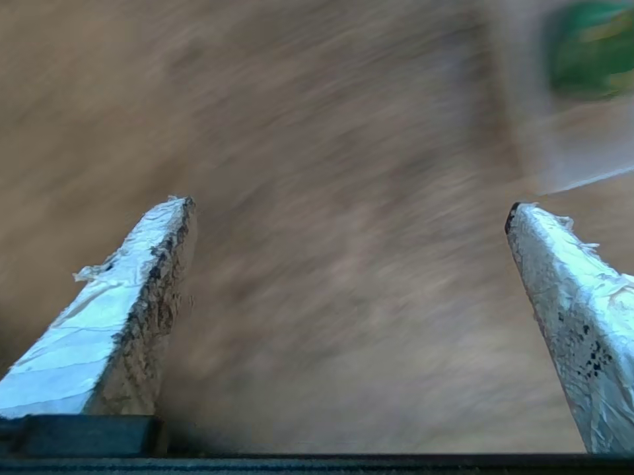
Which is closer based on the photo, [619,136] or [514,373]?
[619,136]

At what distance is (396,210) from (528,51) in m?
0.145

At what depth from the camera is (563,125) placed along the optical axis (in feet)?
1.010

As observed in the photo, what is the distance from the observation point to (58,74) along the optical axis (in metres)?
0.340

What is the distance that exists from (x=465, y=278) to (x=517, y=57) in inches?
7.08

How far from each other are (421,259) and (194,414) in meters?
0.327

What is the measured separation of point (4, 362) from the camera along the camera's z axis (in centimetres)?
50.0

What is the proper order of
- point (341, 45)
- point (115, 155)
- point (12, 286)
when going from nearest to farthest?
point (341, 45) → point (115, 155) → point (12, 286)

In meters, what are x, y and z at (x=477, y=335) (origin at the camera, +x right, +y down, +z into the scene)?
(0.150, 0.092, 0.400)

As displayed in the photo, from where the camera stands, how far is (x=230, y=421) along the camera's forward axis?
496 millimetres

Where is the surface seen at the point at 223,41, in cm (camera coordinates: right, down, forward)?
(-6.9, -14.4, 31.4)

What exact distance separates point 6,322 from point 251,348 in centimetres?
28.0

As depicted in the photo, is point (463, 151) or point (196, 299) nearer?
point (463, 151)

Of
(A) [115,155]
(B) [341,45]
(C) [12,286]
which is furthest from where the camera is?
(C) [12,286]

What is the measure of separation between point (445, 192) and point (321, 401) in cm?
26.4

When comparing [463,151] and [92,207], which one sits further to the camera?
[92,207]

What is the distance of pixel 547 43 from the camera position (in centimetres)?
28.4

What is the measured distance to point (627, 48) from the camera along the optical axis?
0.782ft

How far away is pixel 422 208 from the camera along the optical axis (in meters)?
0.350

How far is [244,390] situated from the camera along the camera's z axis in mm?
470

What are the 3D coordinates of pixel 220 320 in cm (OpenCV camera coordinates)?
(-9.7, 8.4, 42.9)

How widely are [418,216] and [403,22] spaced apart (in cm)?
14.6

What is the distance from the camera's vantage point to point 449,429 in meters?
0.461
